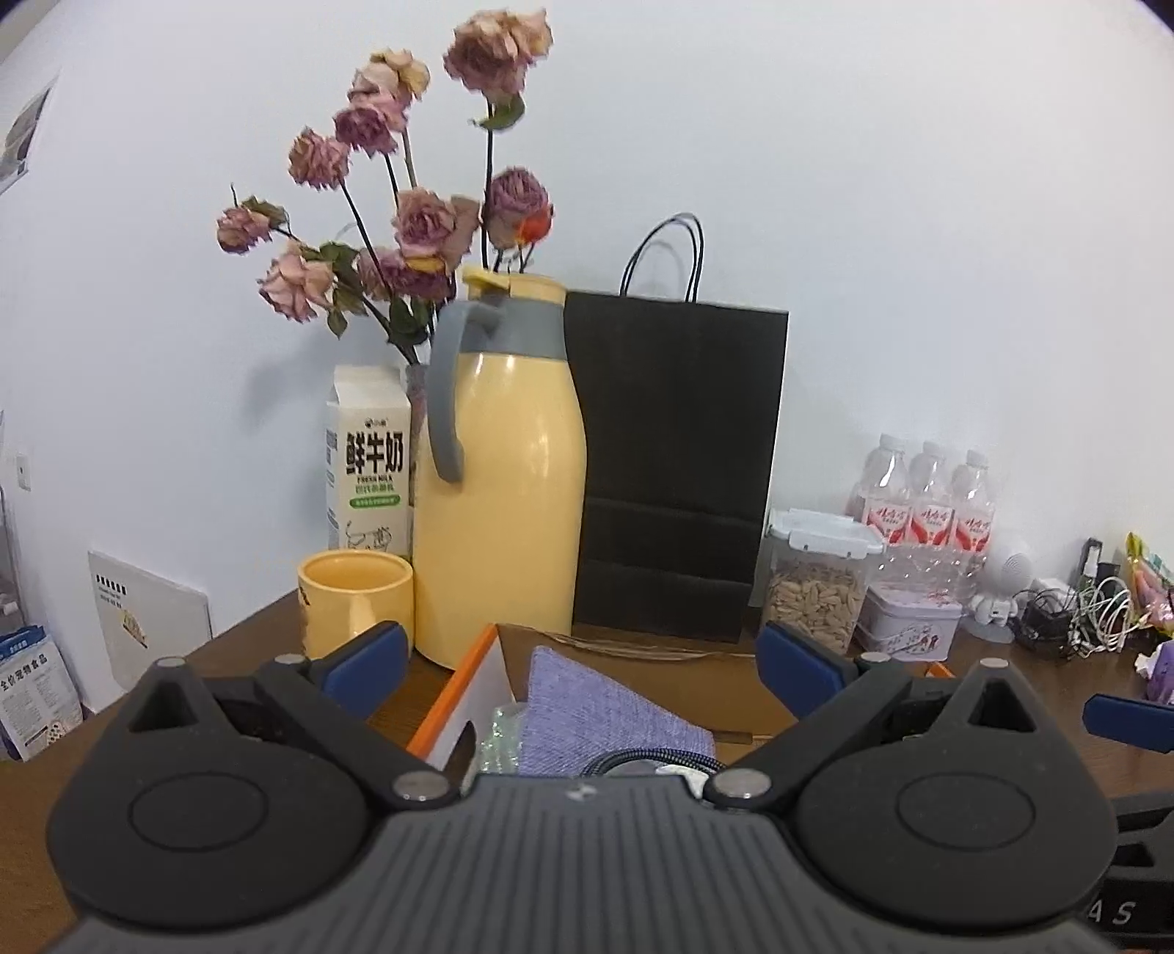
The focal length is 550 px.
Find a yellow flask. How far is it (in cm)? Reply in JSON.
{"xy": [503, 445], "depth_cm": 39.0}
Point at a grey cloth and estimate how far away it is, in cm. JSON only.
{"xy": [580, 713], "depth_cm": 28.3}
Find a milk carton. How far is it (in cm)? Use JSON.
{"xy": [368, 412], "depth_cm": 48.5}
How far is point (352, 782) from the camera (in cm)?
5.6
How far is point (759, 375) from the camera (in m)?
0.48
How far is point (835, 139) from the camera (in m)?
0.52
